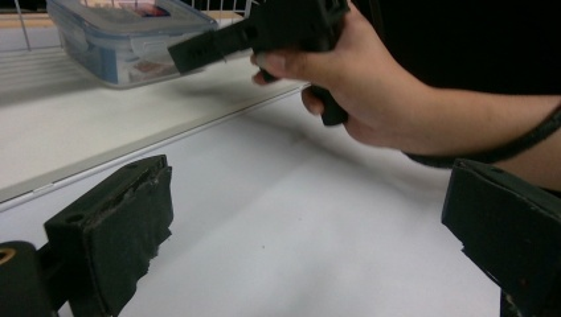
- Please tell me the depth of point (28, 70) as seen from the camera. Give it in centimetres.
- About 23.4 cm
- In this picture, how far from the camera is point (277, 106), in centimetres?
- About 32.9 cm
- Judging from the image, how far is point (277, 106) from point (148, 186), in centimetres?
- About 26.3 cm
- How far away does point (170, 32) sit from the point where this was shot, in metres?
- About 0.245 m
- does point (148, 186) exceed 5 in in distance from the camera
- No
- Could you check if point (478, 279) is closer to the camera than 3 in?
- No
